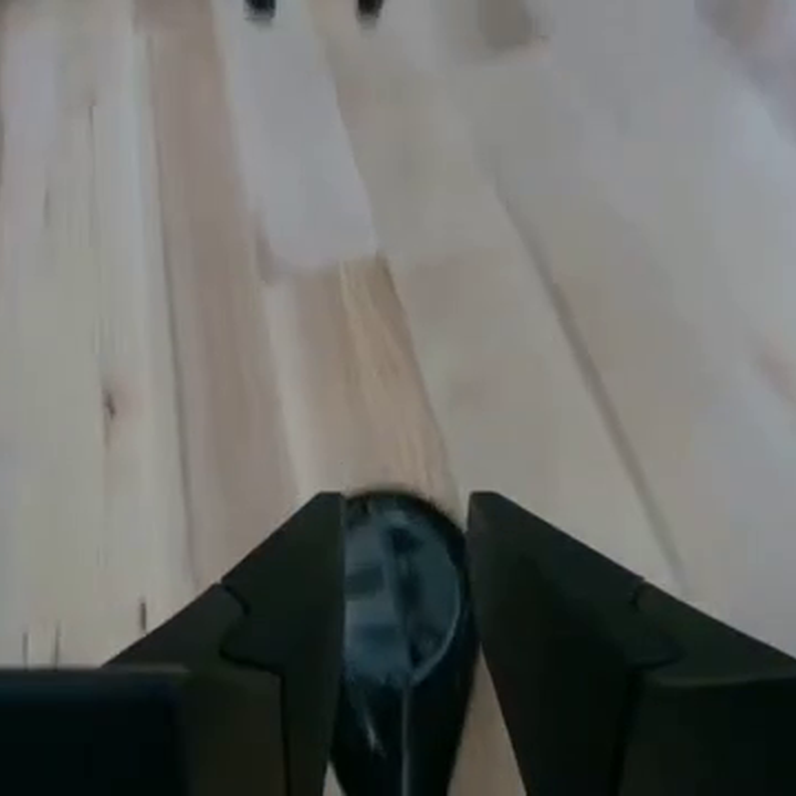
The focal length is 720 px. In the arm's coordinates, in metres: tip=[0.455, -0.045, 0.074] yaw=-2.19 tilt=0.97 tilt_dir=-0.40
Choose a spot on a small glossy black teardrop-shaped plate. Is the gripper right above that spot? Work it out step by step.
Small glossy black teardrop-shaped plate: at (412, 637)
Spot straight below the gripper: (487, 658)
Error right in the image: about -0.017 m
Error up in the image: about 0.005 m
Image right, in the arm's axes = (cos(yaw), sin(yaw)) = (cos(-2.19), sin(-2.19)) = (-0.580, -0.814)
Image up, in the arm's axes = (-sin(yaw), cos(yaw)) = (0.814, -0.580)
Move = error right * image right + error up * image up = -0.017 * (-0.580, -0.814) + 0.005 * (0.814, -0.580) = (0.014, 0.011) m
Target = tip + move = (0.455, -0.045) + (0.014, 0.011) = (0.469, -0.034) m
Distance to move = sqrt(0.014^2 + 0.011^2) = 0.018 m
Lined up (within 0.02 m)? 0.018 < 0.02, so yes
